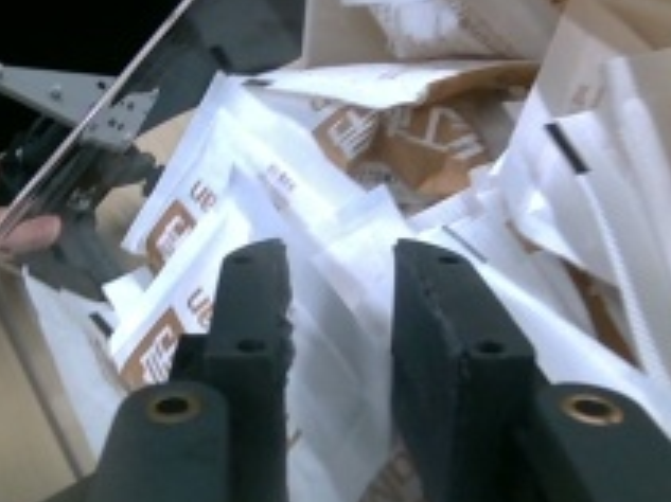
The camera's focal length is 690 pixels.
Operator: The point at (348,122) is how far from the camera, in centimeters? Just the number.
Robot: 14
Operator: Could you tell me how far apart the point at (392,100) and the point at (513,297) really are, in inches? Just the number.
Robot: 2
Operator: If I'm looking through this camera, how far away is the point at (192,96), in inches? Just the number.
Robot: 7
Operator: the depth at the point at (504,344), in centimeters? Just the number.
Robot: 8
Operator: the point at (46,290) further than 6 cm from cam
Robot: Yes
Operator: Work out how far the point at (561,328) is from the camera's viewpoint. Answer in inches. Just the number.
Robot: 4
